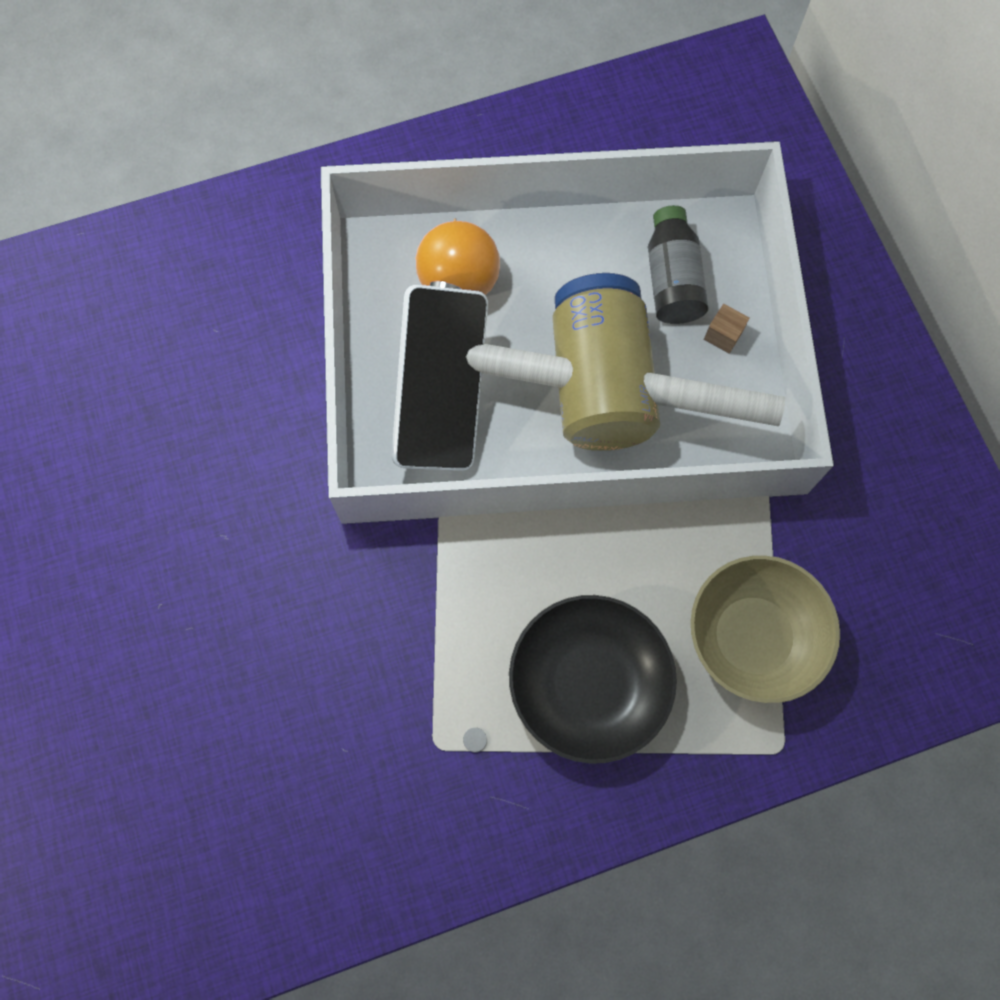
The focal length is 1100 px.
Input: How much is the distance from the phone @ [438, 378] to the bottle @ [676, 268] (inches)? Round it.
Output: 9 in
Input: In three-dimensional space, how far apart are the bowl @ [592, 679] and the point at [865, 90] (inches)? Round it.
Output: 25 in
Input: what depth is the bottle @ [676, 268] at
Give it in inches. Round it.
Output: 38 in
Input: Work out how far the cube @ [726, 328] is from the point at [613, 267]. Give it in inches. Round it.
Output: 5 in
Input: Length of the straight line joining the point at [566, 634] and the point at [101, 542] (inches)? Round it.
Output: 16 in
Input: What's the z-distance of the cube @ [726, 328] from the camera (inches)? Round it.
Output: 38 in
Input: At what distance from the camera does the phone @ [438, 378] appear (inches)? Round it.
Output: 36 in
